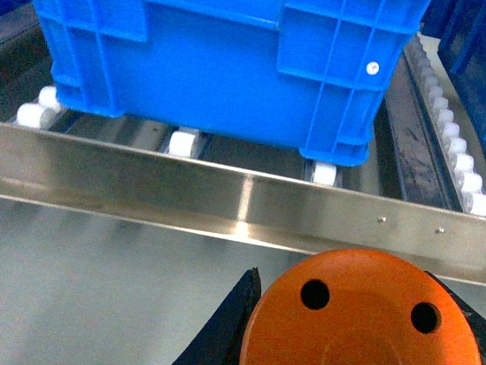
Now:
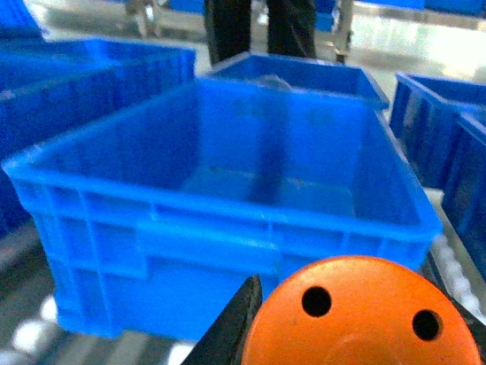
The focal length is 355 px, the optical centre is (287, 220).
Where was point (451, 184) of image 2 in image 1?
[450, 29]
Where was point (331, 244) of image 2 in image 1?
[331, 4]
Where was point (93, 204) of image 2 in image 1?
out of view
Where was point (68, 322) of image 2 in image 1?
[70, 103]
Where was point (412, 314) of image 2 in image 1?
on the gripper
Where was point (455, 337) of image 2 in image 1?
on the gripper
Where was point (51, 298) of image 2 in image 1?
[47, 90]
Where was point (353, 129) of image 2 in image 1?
out of view
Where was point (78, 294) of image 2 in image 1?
[78, 63]
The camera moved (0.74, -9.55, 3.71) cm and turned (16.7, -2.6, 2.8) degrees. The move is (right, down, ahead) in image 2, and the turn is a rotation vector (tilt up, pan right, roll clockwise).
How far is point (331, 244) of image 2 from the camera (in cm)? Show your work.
In image 1: (331, 4)
Lens distortion: small
Corrected for the turn = (331, 4) rotated by (-16.7, 2.6, -2.8) degrees = (334, 125)
Parallax in y = 125 − 244 = -119 px
Pixels from centre = 125 − 220 = -95 px
Depth = (focal length × move down − pixels from centre × move ahead) ÷ parallax = (355 × (-9.55) − (-95) × 3.71) ÷ (-119) = (-3390.25 − (-352.45)) ÷ (-119) = -3037.8 ÷ (-119) = 25.5 cm
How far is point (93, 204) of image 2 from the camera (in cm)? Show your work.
In image 1: out of view, so can't triangulate
Depth ≈ 25.7 cm
